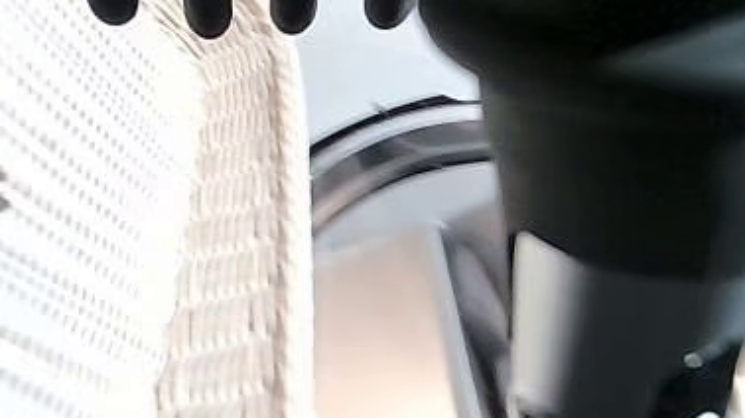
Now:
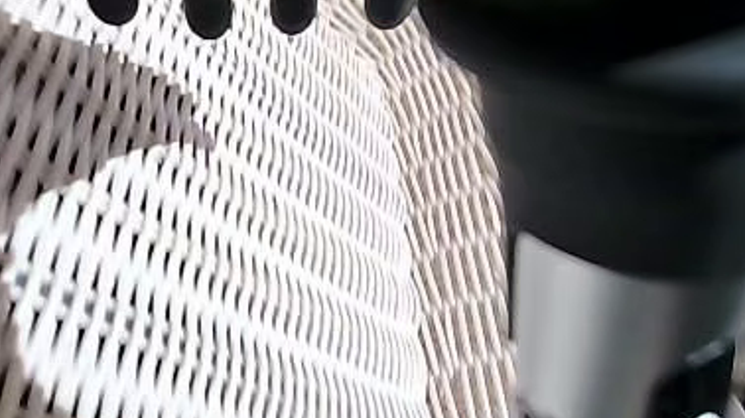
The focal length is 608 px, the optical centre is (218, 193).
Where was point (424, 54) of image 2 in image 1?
[225, 52]
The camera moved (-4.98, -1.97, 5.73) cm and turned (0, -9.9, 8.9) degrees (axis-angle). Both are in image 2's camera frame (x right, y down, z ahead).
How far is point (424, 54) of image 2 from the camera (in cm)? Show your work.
Same point in image 1: (225, 52)
Lens distortion: small
Without the rotation = (225, 52) rotated by (0, 9.9, -8.9) degrees = (308, 42)
Parallax in x = 308 - 424 = -116 px
Pixels from centre = 308 - 218 = 90 px
Depth = (focal length * move right - pixels from centre * move ahead) / parallax = (608 * (-4.98) - 90 * 5.73) / (-116) = (-3027.84 - 515.7) / (-116) = -3543.54 / (-116) = 30.5 cm
